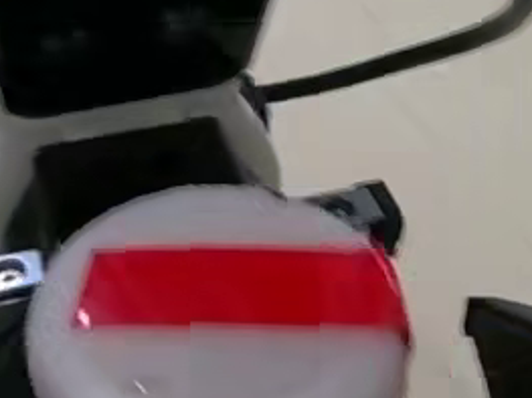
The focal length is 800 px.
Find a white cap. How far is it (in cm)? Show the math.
Location: (219, 328)
Edges: (33, 381), (401, 381)
Size in the image = 401 - 33 = 368 px
True size: about 3.5 cm
Distance = focal length * true size / size in the image = 800 * 3.5 / 368 = 7.6 cm
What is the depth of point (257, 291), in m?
0.080
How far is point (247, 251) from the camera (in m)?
0.084
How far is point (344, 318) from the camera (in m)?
0.078
